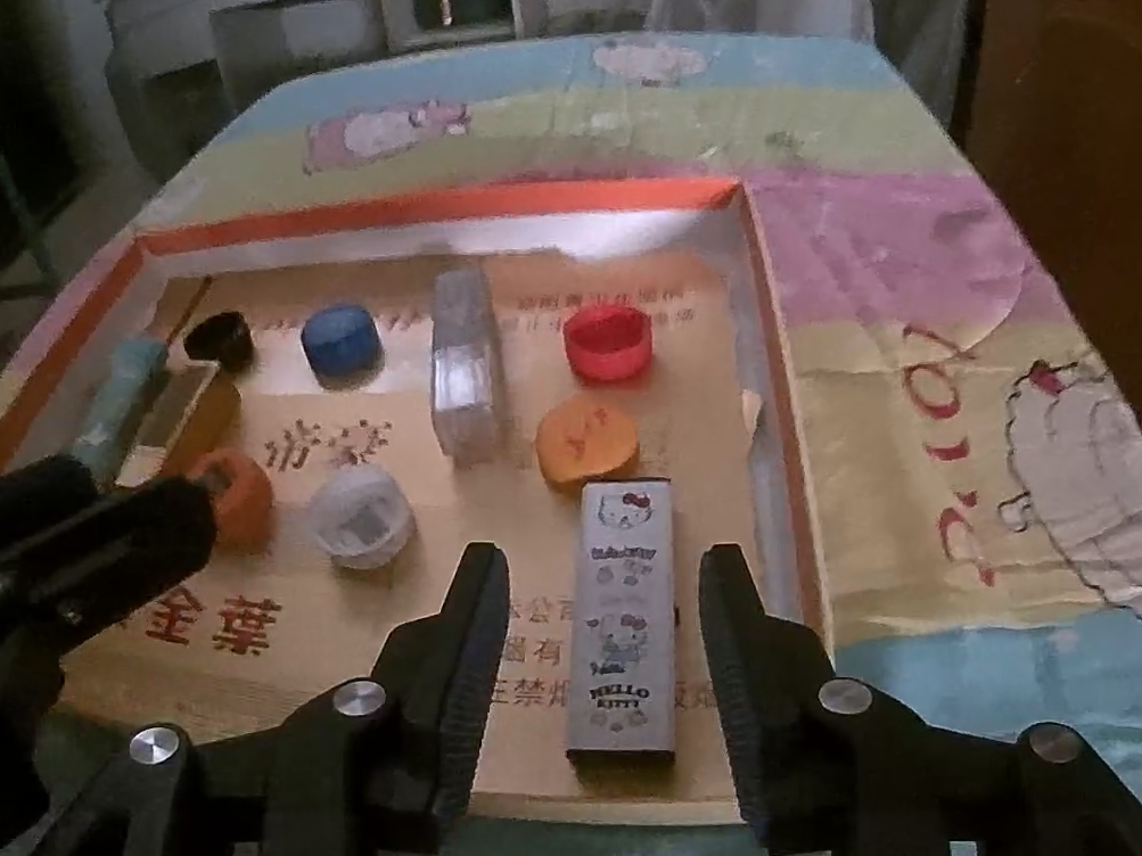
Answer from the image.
How wide is the Hello Kitty box near <625, 616> where the fingers would close on it?
Answer:
2.5 cm, roughly.
Guess how far the Hello Kitty box near <625, 616> is from the lens.
Answer:
16.7 cm.
what is distance of the cartoon-print cloth near <964, 331> to the camera
Answer:
Around 25.2 cm.
